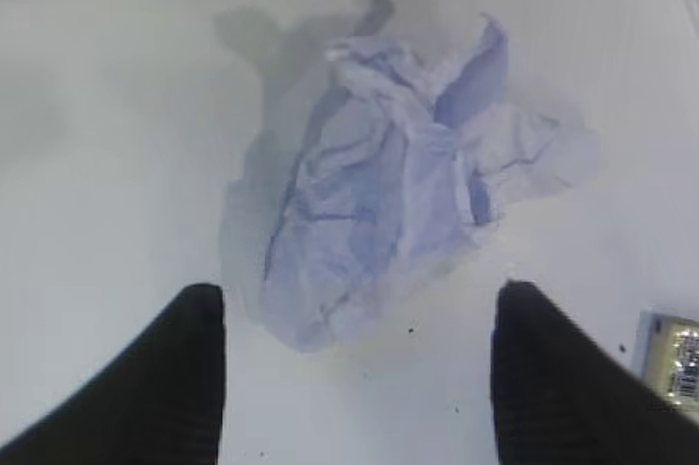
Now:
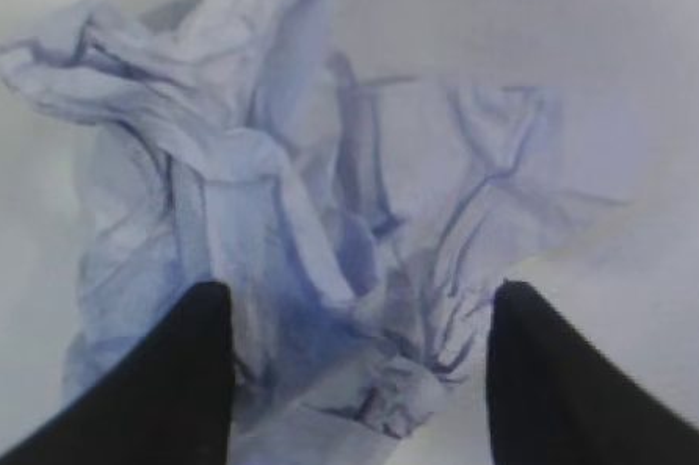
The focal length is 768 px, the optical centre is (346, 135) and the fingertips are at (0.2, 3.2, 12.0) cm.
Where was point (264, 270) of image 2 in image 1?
[430, 197]
